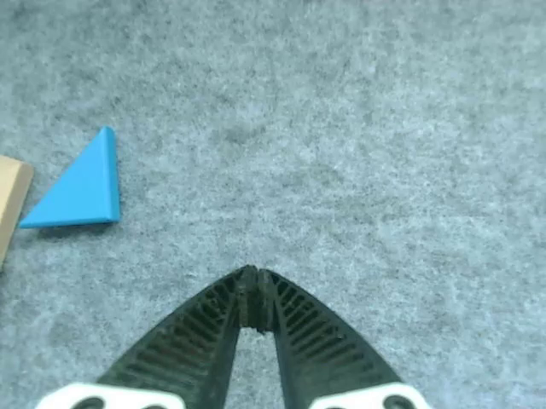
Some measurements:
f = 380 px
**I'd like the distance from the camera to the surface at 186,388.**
Around 0.075 m

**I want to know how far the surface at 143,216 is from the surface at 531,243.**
Around 0.146 m

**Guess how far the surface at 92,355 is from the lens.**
Around 0.141 m

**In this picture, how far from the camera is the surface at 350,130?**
Around 0.148 m

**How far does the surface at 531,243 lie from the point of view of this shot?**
Around 0.144 m

